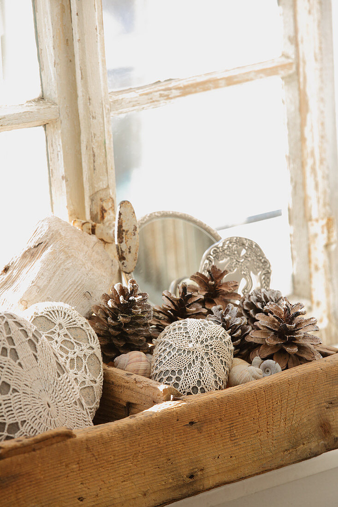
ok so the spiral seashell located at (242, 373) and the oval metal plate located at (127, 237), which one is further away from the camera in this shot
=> oval metal plate
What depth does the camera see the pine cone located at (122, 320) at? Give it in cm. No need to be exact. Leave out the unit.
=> 72
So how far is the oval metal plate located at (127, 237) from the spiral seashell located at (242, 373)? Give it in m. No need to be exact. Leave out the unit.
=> 0.18
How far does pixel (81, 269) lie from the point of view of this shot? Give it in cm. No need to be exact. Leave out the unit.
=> 76
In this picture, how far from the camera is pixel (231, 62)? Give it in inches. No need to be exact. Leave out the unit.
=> 39
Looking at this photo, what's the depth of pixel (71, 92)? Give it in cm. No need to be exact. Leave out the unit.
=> 84
